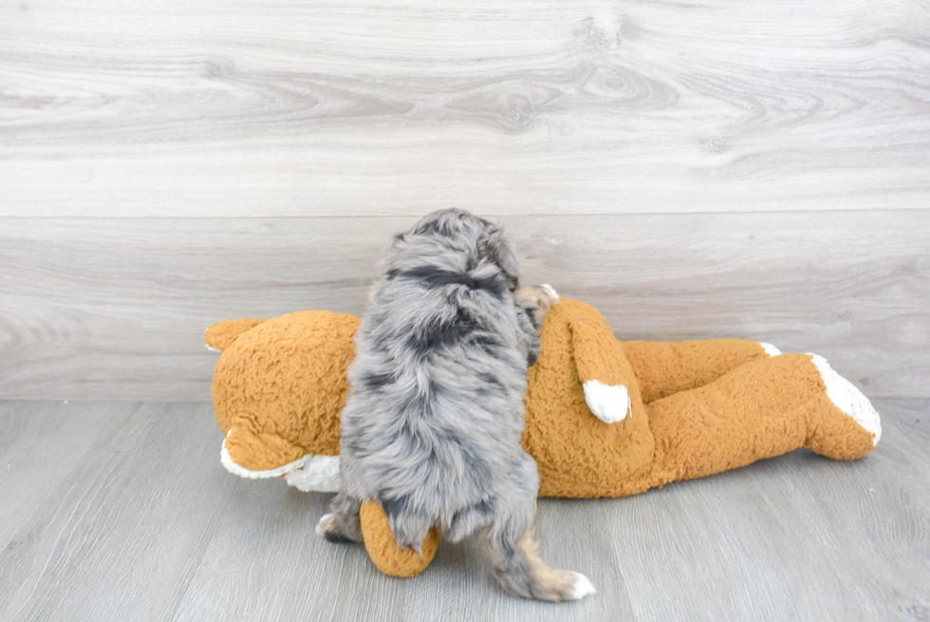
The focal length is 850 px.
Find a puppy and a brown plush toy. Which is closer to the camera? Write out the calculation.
Puppy: pixel (448, 403), depth ~ 70.2 cm
Brown plush toy: pixel (566, 403), depth ~ 79.8 cm
Depths: 70.2 < 79.8
Closer to the camera: puppy
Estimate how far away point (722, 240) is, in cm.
95.4
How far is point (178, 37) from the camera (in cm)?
90.2
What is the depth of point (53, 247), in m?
0.98
